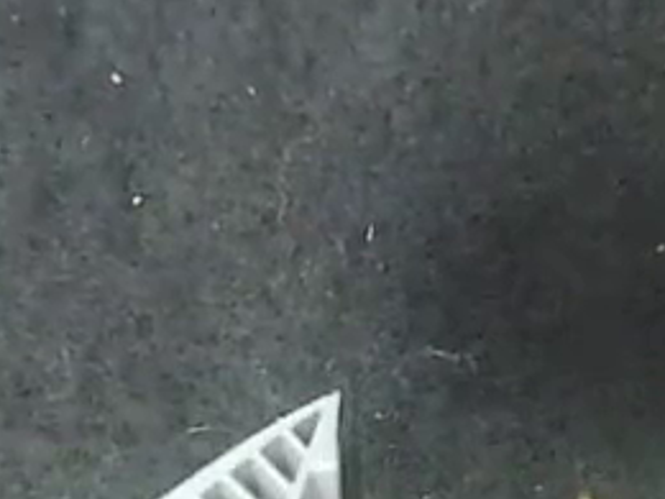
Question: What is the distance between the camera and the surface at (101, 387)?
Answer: It's 0.147 meters away.

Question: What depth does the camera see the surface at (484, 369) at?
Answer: The depth is 0.140 meters.

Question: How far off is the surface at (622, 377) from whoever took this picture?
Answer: It's about 0.138 meters away.

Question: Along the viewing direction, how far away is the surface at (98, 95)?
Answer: Maybe 0.135 meters.

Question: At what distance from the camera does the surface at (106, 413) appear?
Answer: Looks like 0.148 meters.

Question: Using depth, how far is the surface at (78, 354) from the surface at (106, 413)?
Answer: Roughly 0.008 meters.

